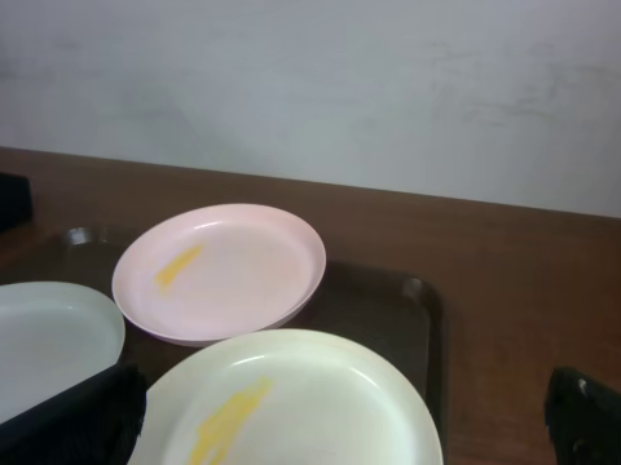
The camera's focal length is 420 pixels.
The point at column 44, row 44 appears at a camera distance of 25.6 inches.
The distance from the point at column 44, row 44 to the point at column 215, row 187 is 13.3 inches.
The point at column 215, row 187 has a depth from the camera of 24.4 inches.
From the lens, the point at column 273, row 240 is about 17.4 inches away.
